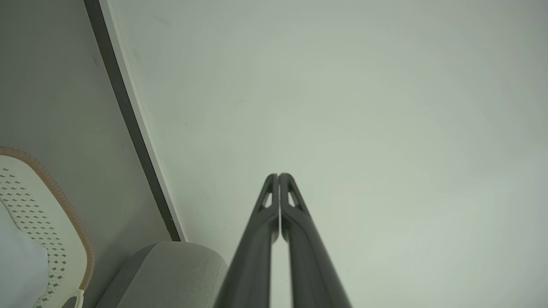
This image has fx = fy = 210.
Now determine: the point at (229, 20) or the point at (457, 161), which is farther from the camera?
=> The point at (457, 161)
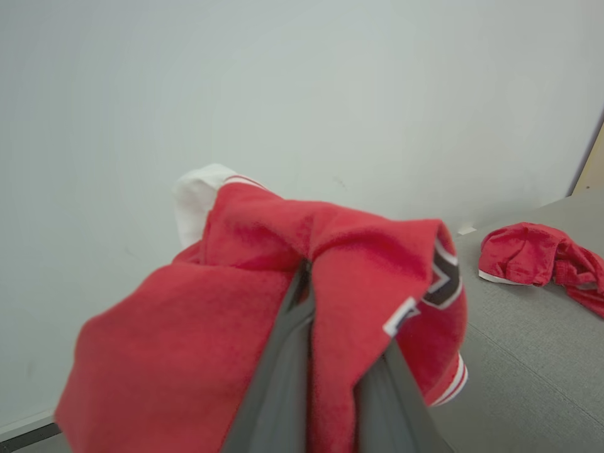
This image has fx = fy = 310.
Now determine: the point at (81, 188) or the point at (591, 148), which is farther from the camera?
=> The point at (591, 148)
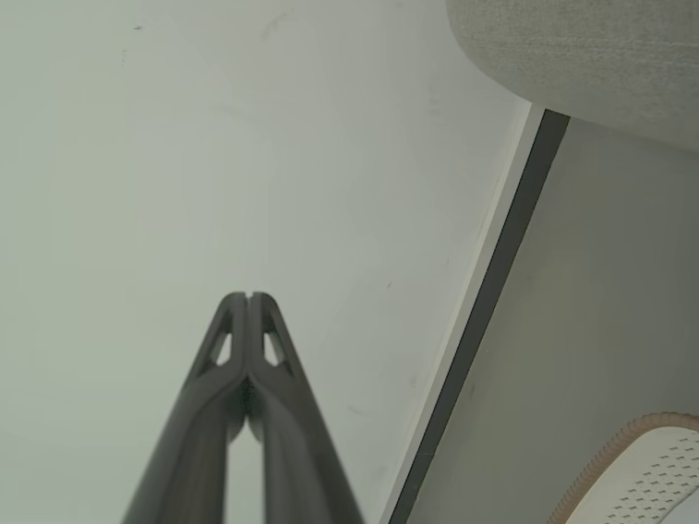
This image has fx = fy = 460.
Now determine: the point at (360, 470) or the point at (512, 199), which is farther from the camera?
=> The point at (360, 470)
